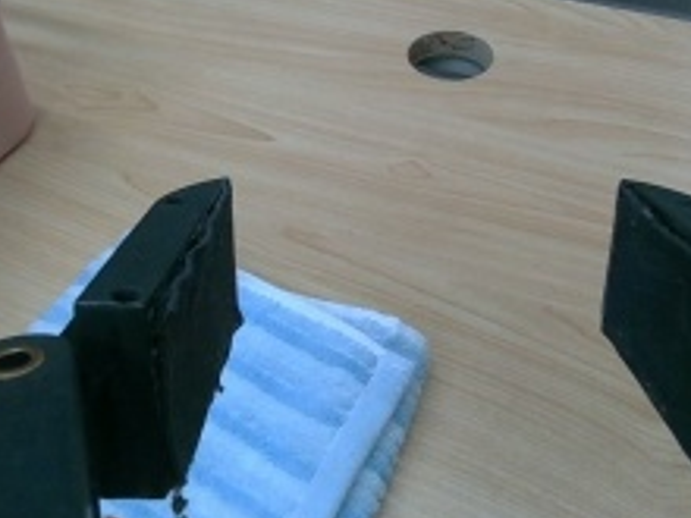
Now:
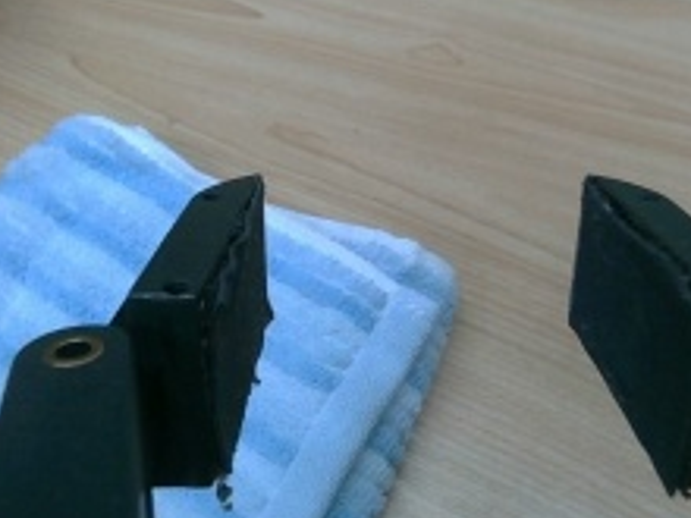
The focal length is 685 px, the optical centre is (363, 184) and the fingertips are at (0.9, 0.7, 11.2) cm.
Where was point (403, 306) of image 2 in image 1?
[389, 364]
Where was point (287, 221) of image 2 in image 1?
[301, 304]
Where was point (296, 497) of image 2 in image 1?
[318, 500]
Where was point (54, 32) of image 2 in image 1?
[108, 154]
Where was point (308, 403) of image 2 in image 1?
[324, 435]
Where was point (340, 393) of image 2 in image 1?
[346, 427]
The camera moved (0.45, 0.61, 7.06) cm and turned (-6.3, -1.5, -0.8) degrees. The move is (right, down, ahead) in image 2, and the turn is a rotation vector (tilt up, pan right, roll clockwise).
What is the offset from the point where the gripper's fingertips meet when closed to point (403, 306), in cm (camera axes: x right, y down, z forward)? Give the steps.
Same point in image 1: (389, 364)
Lens distortion: small, but there's too little parallax to triangulate reliably
Estimated depth ≈ 16.7 cm
Right of the camera = (x - centre x) · depth / focal length = (403 - 363) · 16.7 / 685 = 1.0 cm
Down from the camera = (y - centre y) · depth / focal length = (306 - 184) · 16.7 / 685 = 3.0 cm
From the fingertips = (right, down, depth) - fingertips = (1.0, 3.0, 16.7) - (0.9, 0.7, 11.2) = (0.1, 2.3, 5.5) cm
If I closed now, would that point be between the fingertips? no
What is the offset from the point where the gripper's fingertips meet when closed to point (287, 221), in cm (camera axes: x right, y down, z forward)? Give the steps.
Same point in image 1: (301, 304)
Lens distortion: small
Corrected for the turn = (301, 304) rotated by (6.3, 1.5, 0.8) degrees = (319, 227)
Disparity in x = 319 - 287 = 32 px
Pixels from centre = 319 - 363 = -44 px
Depth = (focal length · move right - pixels from centre · move ahead) / disparity = (685 · 0.45 - (-44) · 7.06) / 32 = (308.25 - (-310.64)) / 32 = 618.89 / 32 = 19.3 cm
Right of the camera = (x - centre x) · depth / focal length = (287 - 363) · 19.3 / 685 = -2.1 cm
Down from the camera = (y - centre y) · depth / focal length = (221 - 184) · 19.3 / 685 = 1.0 cm
From the fingertips = (right, down, depth) - fingertips = (-2.1, 1.0, 19.3) - (0.9, 0.7, 11.2) = (-3.0, 0.3, 8.1) cm
If I closed now, would that point be between the fingertips? no
